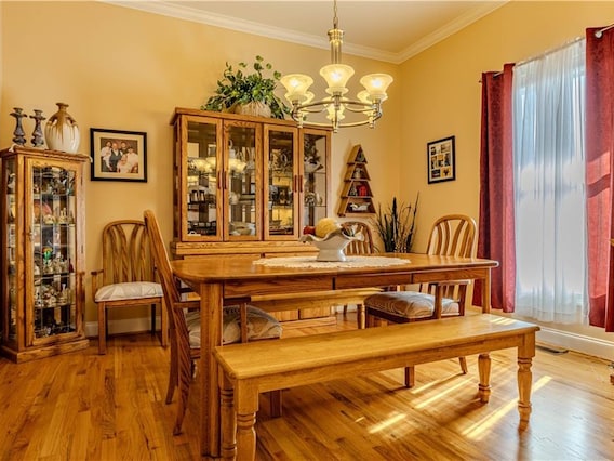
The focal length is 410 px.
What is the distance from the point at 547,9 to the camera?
3.13 metres

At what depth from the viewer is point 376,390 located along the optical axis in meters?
2.33

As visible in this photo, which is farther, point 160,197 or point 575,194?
point 160,197

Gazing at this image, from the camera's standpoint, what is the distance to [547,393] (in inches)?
87.7

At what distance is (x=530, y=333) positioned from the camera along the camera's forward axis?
76.2 inches

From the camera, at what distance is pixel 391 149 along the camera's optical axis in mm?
4818

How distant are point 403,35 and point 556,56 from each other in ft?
5.55

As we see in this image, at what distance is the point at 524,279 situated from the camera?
3.29 m

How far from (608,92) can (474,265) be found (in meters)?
1.61

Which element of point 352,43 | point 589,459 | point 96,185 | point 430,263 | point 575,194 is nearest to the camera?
point 589,459

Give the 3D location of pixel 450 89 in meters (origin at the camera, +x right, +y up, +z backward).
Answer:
(1.44, 1.42, -4.11)

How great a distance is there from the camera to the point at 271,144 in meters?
3.83

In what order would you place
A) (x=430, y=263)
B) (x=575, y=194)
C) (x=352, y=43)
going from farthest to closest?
(x=352, y=43) > (x=575, y=194) > (x=430, y=263)

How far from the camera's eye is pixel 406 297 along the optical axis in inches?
96.7

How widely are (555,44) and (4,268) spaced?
14.3ft

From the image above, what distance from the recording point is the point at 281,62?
4.26m

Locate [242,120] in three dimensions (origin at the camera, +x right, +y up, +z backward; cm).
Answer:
(-57, 97, -369)

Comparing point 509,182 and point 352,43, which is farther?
point 352,43

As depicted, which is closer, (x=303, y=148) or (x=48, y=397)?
(x=48, y=397)

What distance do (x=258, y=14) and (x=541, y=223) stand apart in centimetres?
309

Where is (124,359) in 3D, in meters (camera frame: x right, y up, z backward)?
(-1.27, -0.90, -2.92)

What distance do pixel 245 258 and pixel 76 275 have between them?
147cm

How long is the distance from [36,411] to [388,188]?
3819mm
